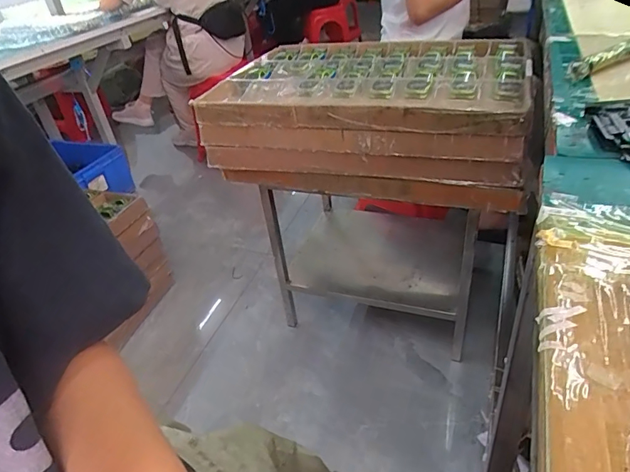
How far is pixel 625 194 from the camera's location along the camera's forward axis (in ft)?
1.048

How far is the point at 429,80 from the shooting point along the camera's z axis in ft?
2.884

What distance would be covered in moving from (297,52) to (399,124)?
0.488 meters

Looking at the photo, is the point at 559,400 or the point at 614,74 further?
the point at 614,74

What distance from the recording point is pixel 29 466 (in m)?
0.205

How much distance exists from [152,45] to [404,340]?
168.1cm

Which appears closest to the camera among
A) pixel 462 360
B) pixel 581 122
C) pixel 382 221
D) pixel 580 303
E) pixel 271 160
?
pixel 580 303

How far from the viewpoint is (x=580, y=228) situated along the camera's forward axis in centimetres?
29.3

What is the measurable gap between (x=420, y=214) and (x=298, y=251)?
1.443ft

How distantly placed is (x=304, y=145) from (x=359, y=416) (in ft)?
2.199

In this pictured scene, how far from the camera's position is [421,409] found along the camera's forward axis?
3.518 ft

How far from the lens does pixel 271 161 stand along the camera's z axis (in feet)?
3.008

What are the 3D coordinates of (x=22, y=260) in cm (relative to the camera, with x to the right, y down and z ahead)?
(-14.6, 1.2, 22.2)

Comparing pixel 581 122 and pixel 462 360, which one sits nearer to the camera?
pixel 581 122

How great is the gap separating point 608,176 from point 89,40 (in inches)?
70.70

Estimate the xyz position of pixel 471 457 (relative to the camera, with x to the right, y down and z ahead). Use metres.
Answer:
(0.340, 0.484, 0.968)

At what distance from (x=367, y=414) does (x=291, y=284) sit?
15.18 inches

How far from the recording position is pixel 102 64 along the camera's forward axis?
1737 millimetres

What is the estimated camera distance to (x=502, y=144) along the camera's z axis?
75.1cm

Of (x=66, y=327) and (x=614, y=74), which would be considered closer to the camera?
(x=66, y=327)

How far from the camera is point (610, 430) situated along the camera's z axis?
18.3 centimetres

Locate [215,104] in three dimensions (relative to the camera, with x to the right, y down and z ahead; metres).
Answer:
(-0.196, -0.261, 0.879)

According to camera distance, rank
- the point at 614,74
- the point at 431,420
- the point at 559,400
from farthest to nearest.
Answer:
the point at 431,420, the point at 614,74, the point at 559,400
